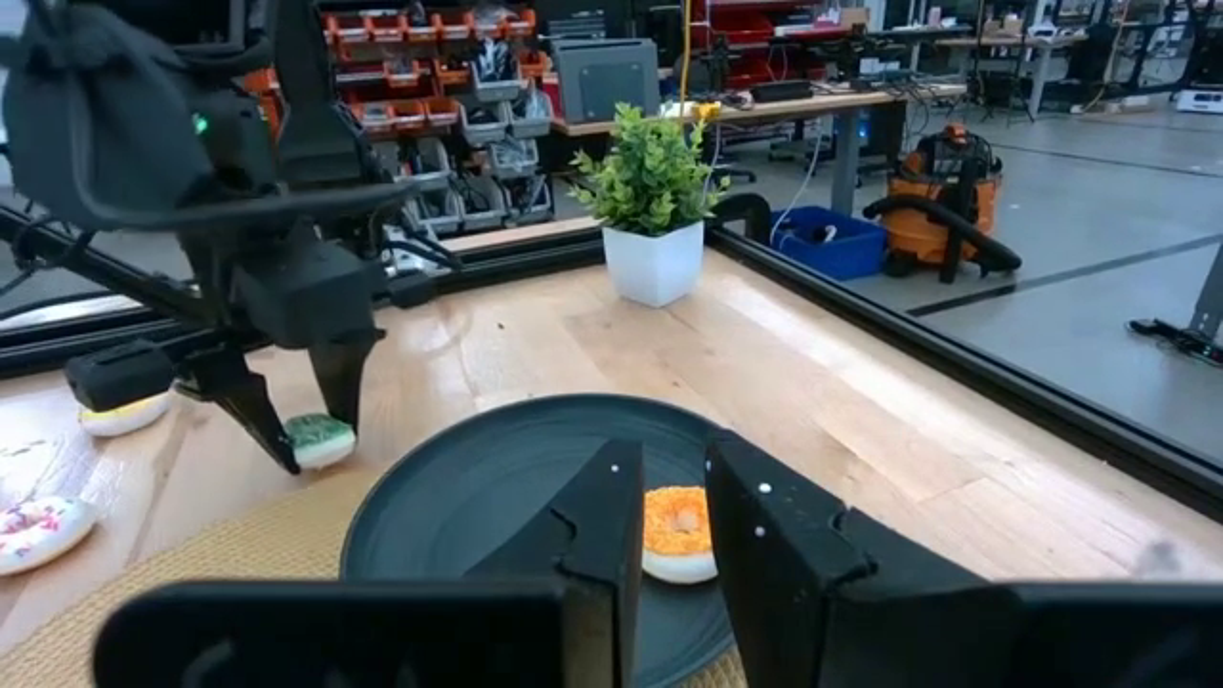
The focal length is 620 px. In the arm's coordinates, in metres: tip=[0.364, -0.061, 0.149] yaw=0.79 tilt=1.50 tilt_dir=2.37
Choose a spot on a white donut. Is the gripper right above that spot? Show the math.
White donut: pixel (44, 524)
Where the gripper would land: below the image
Error right in the image ≈ -0.309 m
Error up in the image ≈ 0.151 m
Image right, in the arm's axes = (cos(yaw), sin(yaw)) = (cos(0.79), sin(0.79)) = (0.704, 0.710)
Image up, in the arm's axes = (-sin(yaw), cos(yaw)) = (-0.710, 0.704)
Move = error right * image right + error up * image up = -0.309 * (0.704, 0.710) + 0.151 * (-0.710, 0.704) = (-0.325, -0.113) m
Target = tip + move = (0.364, -0.061) + (-0.325, -0.113) = (0.039, -0.174) m
Distance to move = sqrt((-0.325)^2 + (-0.113)^2) = 0.344 m
Lined up (within 0.02 m)? 0.344 >= 0.02, so no
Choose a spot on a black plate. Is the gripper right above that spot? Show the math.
Black plate: pixel (455, 497)
Where the gripper would land: below the image
Error right in the image ≈ -0.103 m
Error up in the image ≈ 0.164 m
Image right, in the arm's axes = (cos(yaw), sin(yaw)) = (cos(0.79), sin(0.79)) = (0.704, 0.710)
Image up, in the arm's axes = (-sin(yaw), cos(yaw)) = (-0.710, 0.704)
Move = error right * image right + error up * image up = -0.103 * (0.704, 0.710) + 0.164 * (-0.710, 0.704) = (-0.189, 0.042) m
Target = tip + move = (0.364, -0.061) + (-0.189, 0.042) = (0.175, -0.019) m
Distance to move = sqrt((-0.189)^2 + 0.042^2) = 0.194 m
Lined up (within 0.02 m)? 0.194 >= 0.02, so no
